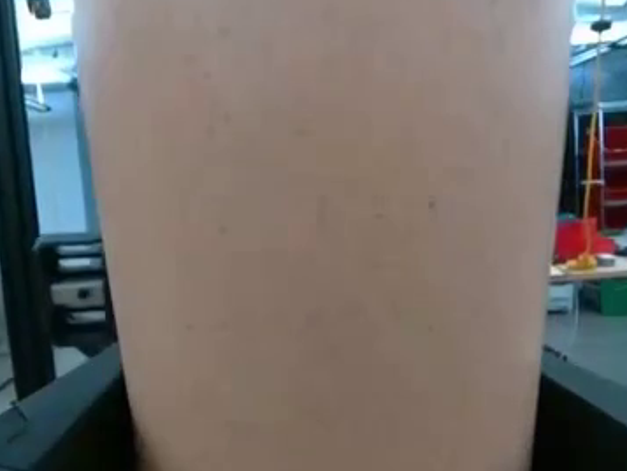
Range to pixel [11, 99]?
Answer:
around 55.6 cm
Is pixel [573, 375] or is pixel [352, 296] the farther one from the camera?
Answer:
pixel [573, 375]
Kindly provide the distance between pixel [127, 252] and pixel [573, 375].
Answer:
around 6.7 cm
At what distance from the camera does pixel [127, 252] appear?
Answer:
around 6.9 cm
